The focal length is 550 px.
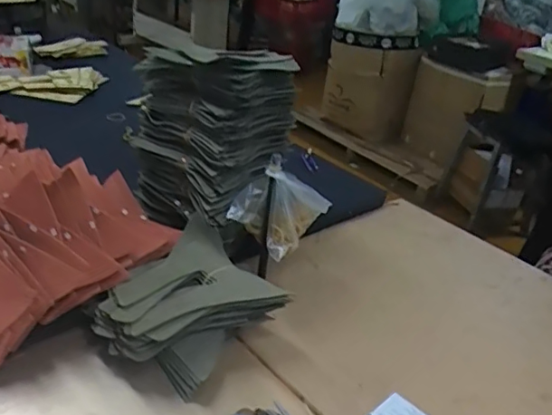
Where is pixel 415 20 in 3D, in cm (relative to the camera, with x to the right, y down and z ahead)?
(68.4, -91.4, 267.4)

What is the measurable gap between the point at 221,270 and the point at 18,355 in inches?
9.91

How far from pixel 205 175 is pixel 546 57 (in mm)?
2379

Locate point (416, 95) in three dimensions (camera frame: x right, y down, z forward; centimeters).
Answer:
(71.5, -56.8, 278.0)

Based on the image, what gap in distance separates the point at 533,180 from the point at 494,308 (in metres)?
1.71

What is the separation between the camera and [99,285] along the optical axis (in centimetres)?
65.1

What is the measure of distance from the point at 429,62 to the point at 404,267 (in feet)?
6.27

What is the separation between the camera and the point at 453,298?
33.27 inches

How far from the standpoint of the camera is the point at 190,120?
0.75 metres

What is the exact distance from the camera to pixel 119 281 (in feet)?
2.16

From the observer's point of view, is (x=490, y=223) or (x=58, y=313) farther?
(x=490, y=223)

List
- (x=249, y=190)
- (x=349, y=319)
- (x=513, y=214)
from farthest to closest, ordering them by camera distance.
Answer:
(x=513, y=214) > (x=349, y=319) > (x=249, y=190)

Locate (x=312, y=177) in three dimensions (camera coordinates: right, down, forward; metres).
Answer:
(0.073, -0.061, 1.092)

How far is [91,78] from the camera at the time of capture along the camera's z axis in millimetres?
1388

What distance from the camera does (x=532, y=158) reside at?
2.31 metres

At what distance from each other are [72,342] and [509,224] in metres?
2.15

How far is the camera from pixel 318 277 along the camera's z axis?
84.0cm

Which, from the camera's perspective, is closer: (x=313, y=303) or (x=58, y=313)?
(x=58, y=313)

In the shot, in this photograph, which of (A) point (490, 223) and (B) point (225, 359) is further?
(A) point (490, 223)

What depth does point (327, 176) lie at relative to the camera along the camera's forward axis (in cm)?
109.7

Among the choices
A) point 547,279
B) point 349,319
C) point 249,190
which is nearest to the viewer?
point 249,190

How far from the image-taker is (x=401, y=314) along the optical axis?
0.81m

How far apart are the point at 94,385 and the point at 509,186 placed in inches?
83.16
